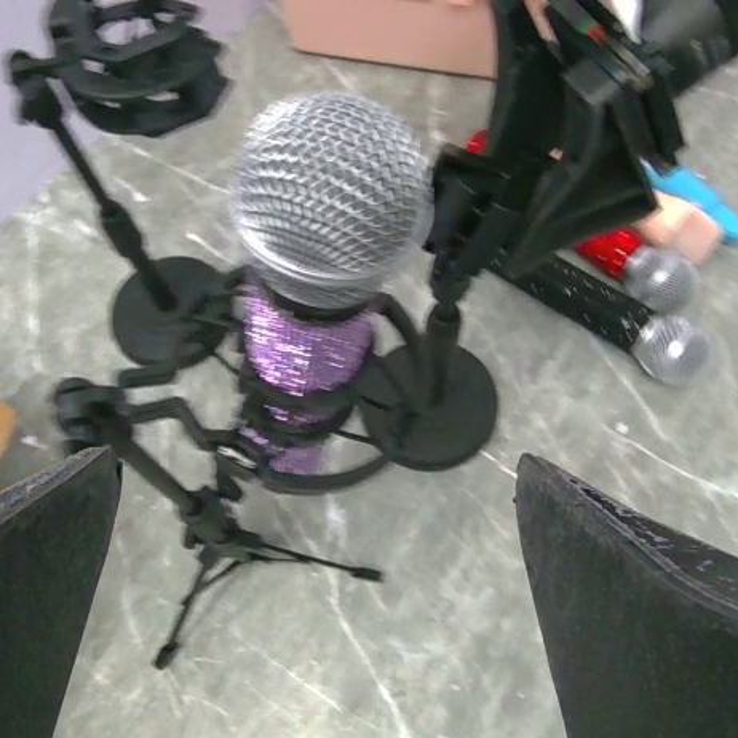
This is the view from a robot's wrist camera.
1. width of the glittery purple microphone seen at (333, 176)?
Roughly 4.5 centimetres.
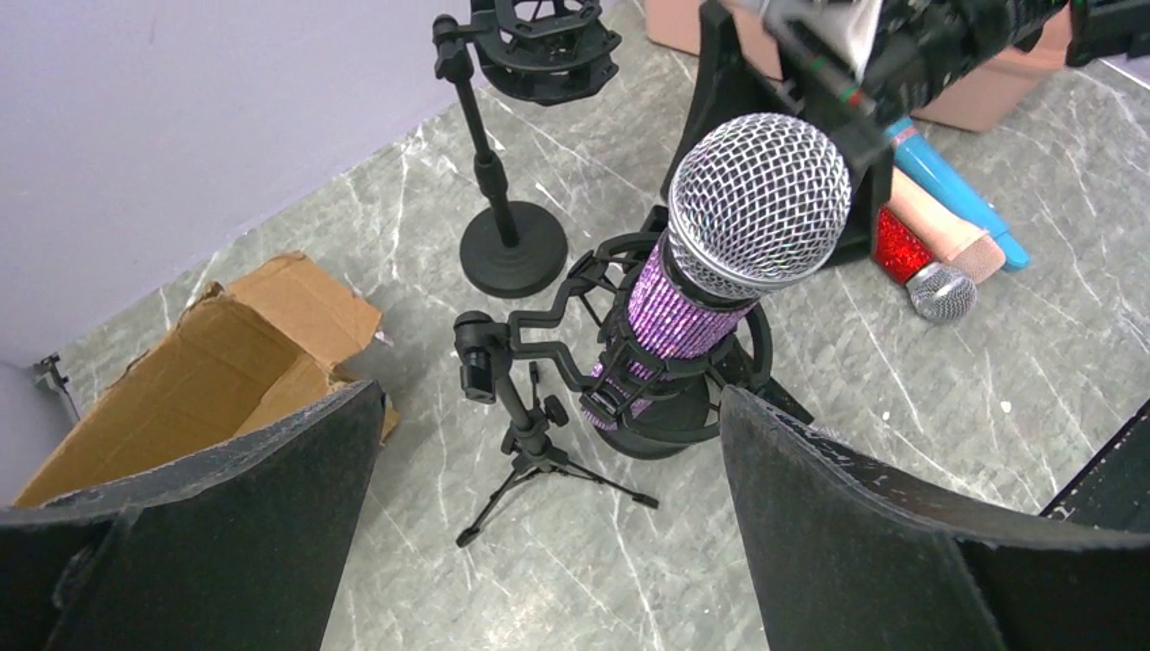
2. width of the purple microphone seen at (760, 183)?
Roughly 4.4 centimetres.
